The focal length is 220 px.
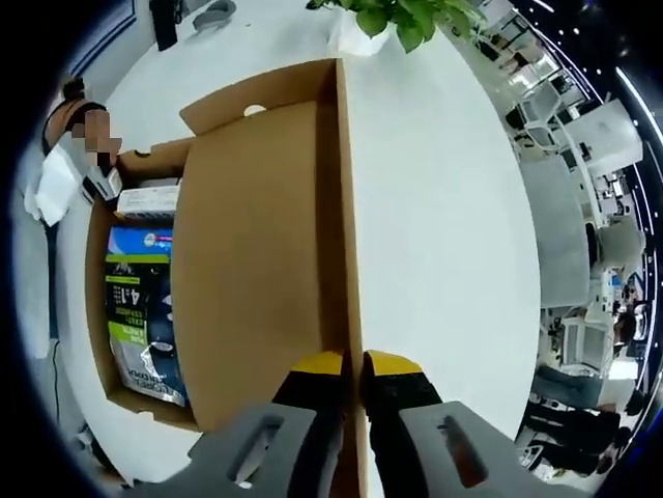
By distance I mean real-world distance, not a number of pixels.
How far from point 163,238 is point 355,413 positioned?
23.1 centimetres

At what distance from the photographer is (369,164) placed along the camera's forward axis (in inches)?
12.28

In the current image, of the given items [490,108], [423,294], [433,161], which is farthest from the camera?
[490,108]

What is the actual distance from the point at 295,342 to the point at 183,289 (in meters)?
0.105

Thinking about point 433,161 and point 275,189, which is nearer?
point 275,189

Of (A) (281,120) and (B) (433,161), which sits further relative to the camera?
(B) (433,161)

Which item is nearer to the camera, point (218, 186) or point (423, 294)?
point (218, 186)

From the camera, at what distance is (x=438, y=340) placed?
299mm

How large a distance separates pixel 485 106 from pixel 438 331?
0.697m

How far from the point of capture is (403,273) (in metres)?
0.299

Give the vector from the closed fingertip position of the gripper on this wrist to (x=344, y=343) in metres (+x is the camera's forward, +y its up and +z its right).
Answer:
(0.002, -0.002, -0.012)

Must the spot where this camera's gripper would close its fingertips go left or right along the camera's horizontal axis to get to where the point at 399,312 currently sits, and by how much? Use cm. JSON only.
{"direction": "right", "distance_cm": 6.3}

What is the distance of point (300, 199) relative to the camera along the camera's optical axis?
14.7cm

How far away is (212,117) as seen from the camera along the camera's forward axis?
155 millimetres

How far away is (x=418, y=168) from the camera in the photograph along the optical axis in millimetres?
337

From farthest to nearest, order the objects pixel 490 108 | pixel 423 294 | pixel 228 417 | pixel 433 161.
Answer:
pixel 490 108
pixel 433 161
pixel 423 294
pixel 228 417

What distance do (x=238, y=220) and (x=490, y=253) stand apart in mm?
419

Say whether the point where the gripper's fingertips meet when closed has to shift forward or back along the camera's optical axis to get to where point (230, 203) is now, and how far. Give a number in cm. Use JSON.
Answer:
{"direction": "forward", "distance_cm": 2.4}

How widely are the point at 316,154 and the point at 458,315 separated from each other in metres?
0.319

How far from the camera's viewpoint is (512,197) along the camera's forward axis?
41.9cm

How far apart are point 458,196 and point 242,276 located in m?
0.371

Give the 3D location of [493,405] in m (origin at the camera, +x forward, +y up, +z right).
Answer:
(0.321, -0.352, 0.341)

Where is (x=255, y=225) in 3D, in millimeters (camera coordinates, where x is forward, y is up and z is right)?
(147, 19, -65)

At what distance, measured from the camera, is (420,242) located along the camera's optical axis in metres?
0.314

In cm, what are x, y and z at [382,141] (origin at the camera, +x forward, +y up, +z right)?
(32.7, 18.3, 6.2)

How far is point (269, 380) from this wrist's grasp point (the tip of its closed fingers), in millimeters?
75

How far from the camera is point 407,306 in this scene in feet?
0.961
